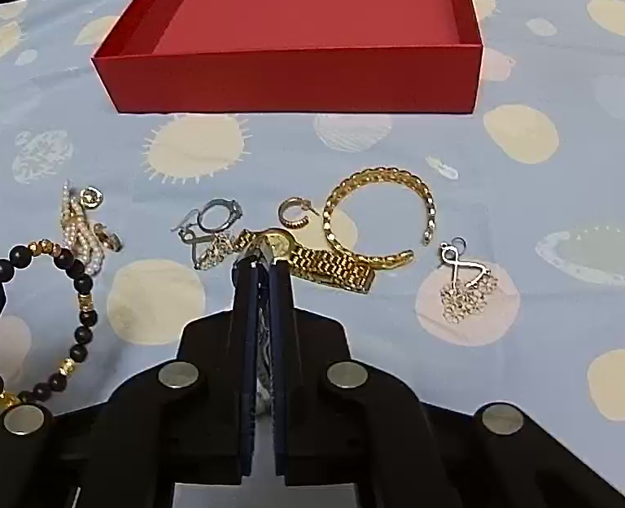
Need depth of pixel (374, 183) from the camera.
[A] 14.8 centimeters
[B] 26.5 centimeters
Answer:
B
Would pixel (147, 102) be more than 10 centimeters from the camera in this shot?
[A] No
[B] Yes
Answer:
B
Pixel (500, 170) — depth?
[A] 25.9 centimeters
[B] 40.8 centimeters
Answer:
A
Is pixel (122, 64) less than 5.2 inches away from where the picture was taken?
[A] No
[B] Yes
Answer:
A
